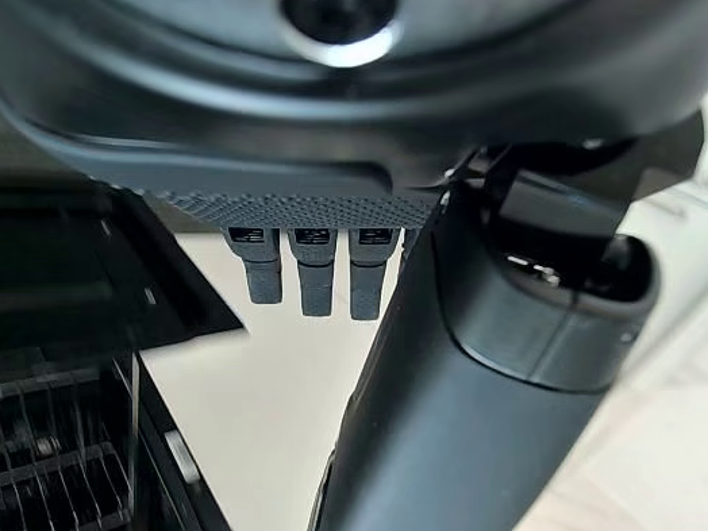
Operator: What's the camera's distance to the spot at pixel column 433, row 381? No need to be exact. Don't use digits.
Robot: three inches
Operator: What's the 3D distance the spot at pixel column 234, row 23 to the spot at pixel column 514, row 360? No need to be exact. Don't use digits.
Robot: two inches
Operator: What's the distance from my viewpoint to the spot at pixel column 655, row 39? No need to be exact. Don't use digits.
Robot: two inches
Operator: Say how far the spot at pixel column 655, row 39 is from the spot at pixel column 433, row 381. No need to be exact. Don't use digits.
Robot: two inches
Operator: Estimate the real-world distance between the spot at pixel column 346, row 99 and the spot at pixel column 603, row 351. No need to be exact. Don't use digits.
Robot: two inches
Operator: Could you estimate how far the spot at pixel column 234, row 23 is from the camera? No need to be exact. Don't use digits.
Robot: two inches
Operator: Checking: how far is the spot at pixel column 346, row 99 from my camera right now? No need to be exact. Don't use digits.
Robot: two inches
